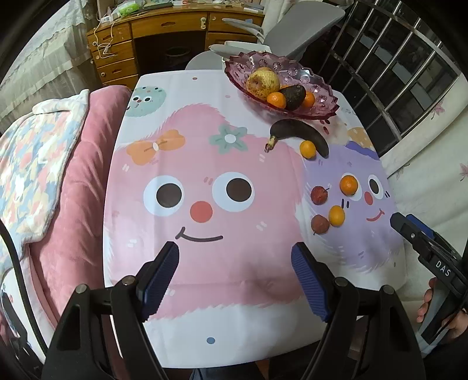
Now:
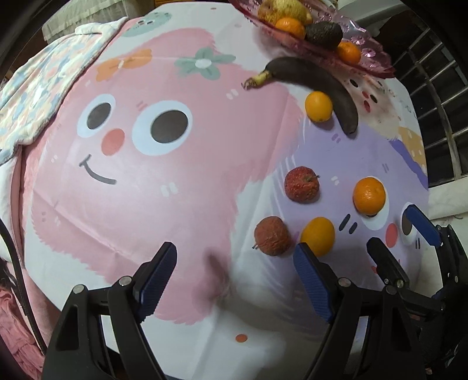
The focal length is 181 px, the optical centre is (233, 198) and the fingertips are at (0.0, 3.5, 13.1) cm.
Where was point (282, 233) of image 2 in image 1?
[324, 220]
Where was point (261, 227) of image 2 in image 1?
[314, 223]
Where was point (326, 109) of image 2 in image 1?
[313, 150]
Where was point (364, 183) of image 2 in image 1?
[344, 180]
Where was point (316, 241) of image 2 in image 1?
[338, 218]
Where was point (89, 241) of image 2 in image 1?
[219, 287]
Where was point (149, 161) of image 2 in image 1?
[240, 214]
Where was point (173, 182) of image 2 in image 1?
[262, 221]
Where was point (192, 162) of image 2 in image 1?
[265, 206]
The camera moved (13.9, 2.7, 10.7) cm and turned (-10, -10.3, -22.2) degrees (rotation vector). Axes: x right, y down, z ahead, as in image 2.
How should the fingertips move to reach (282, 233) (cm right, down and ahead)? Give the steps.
In image 1: (324, 220)
Lens distortion: too large to triangulate
Depth by eye: about 13.6 cm
Right of the camera: about 3.9 cm
Down from the camera: about 2.7 cm
From the fingertips = (right, down, depth) - fingertips = (3.9, 2.7, 13.6) - (0.0, 3.5, 13.1) = (3.9, -0.8, 0.5) cm
Would the fingertips close on that exact spot? maybe
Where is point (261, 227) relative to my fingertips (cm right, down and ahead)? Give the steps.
In image 1: (314, 223)
Lens distortion: too large to triangulate
Depth by eye: about 14.2 cm
Right of the camera = (x - centre x) * depth / focal length = (261 - 233) * 14.2 / 181 = 2.2 cm
Down from the camera = (y - centre y) * depth / focal length = (227 - 198) * 14.2 / 181 = 2.3 cm
From the fingertips = (right, down, depth) - fingertips = (2.2, 2.3, 14.2) - (0.0, 3.5, 13.1) = (2.2, -1.2, 1.1) cm
Would the fingertips close on that exact spot? maybe
